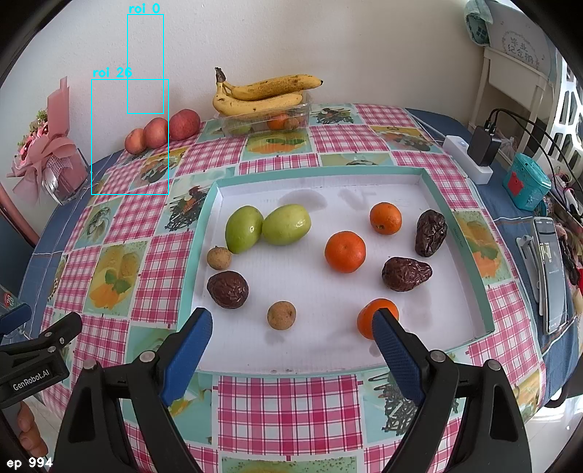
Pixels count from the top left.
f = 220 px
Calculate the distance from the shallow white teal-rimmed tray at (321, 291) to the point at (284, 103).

Roughly 0.338 meters.

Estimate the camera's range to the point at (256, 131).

Roughly 0.393 meters.

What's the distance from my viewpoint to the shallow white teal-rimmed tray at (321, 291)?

Roughly 0.209 meters.

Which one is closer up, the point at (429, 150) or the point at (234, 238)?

The point at (234, 238).

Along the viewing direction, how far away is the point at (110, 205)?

Roughly 0.338 meters.

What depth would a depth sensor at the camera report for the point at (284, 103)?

Roughly 0.345 meters.

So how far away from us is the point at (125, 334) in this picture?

Roughly 0.197 meters.

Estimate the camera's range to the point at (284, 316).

Roughly 0.181 meters.

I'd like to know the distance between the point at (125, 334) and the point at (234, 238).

Roughly 0.179 meters.

